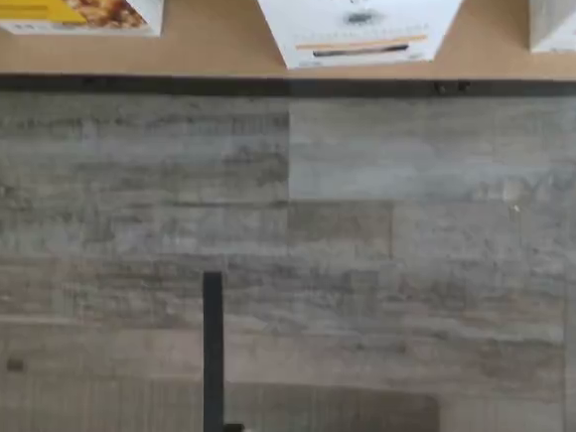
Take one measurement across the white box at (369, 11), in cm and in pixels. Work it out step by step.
True size ≈ 12.3 cm
Edge pixels: (263, 11), (457, 11)
Size in pixels = 457 - 263 = 194 px
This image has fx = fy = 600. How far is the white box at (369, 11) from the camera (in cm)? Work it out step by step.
Distance = focal length * true size / size in pixels = 600 * 12.3 / 194 = 38.0 cm
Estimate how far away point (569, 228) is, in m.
0.536
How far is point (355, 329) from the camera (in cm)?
55.4
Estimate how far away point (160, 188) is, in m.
0.578
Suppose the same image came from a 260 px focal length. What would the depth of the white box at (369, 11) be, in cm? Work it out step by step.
Distance = focal length * true size / size in pixels = 260 * 12.3 / 194 = 16.5 cm
